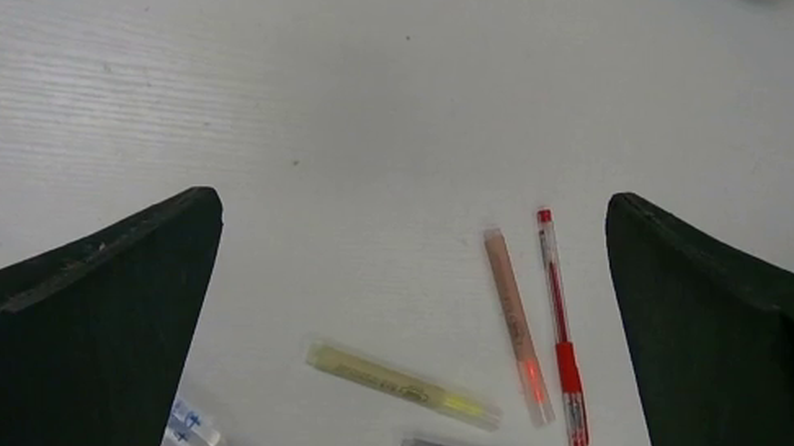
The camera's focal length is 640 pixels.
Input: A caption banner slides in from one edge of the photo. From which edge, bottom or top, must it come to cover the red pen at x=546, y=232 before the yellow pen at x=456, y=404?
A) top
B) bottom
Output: A
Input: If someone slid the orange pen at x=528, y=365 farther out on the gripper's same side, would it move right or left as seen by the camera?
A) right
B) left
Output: A
